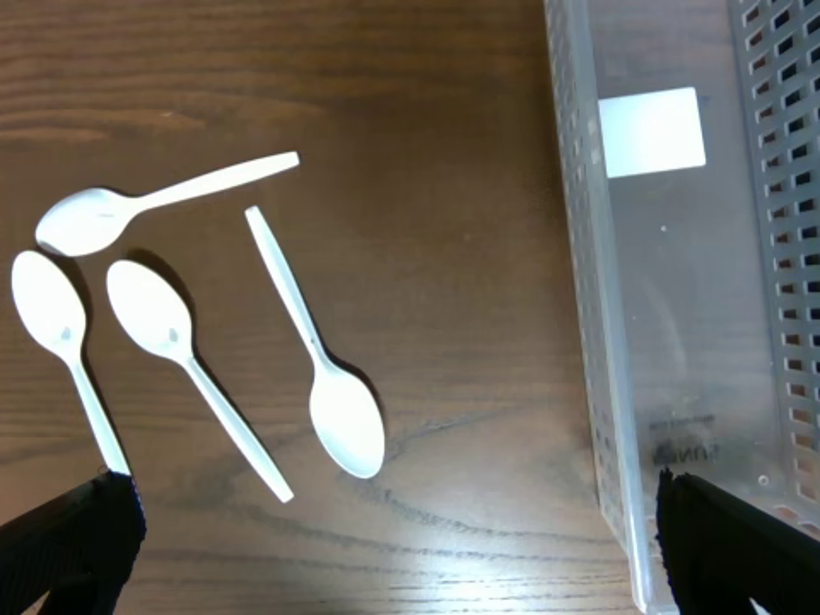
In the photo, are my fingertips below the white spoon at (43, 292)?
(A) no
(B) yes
B
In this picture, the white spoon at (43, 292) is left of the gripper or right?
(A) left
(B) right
A
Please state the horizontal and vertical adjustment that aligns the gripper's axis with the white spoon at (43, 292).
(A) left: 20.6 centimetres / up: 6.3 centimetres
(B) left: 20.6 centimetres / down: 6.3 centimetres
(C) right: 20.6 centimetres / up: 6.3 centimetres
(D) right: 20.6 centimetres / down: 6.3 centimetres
B
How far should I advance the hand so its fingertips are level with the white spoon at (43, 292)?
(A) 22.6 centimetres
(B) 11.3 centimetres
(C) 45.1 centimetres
A
